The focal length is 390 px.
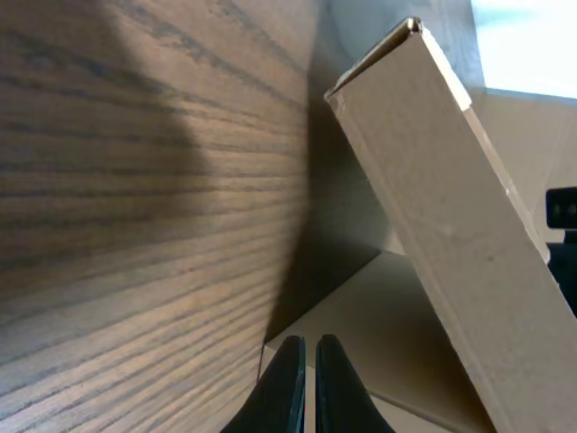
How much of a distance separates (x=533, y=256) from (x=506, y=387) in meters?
0.046

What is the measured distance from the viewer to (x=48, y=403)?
86mm

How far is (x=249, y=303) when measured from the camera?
0.502 feet

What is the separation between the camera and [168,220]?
4.10 inches

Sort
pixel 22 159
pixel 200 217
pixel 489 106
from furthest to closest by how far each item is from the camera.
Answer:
1. pixel 489 106
2. pixel 200 217
3. pixel 22 159

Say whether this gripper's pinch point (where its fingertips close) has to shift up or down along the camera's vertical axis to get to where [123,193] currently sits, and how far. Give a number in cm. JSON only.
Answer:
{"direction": "up", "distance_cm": 3.9}

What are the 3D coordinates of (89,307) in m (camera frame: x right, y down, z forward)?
(-0.044, 0.020, 0.089)

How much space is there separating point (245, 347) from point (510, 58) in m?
0.668

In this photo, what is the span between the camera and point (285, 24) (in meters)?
0.128

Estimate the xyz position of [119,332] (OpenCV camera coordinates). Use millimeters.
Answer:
(-42, 29, 99)

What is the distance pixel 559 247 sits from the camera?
1.107ft

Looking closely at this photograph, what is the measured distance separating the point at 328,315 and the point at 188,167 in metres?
0.129

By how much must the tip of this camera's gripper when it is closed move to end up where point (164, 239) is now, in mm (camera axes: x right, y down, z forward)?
(-37, -28, 10)

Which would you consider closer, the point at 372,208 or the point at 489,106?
the point at 372,208

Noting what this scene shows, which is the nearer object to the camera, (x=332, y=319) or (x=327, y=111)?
(x=327, y=111)

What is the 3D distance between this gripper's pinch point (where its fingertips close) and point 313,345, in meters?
0.078

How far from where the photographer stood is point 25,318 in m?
0.077

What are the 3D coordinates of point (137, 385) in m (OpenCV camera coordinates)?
(-0.041, 0.046, 0.109)

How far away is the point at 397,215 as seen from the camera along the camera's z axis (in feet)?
0.432

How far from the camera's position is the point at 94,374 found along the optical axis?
9.5 centimetres

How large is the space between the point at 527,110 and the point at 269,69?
0.888 metres

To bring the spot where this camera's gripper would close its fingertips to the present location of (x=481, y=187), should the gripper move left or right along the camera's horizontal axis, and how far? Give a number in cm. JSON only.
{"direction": "right", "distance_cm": 5.5}

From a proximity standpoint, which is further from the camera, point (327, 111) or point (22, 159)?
point (327, 111)

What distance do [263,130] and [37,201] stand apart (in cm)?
7.5

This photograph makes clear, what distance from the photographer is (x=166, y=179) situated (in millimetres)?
100

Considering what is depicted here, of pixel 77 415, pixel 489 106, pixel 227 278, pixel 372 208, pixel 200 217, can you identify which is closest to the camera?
pixel 77 415

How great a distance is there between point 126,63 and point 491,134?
93.5cm
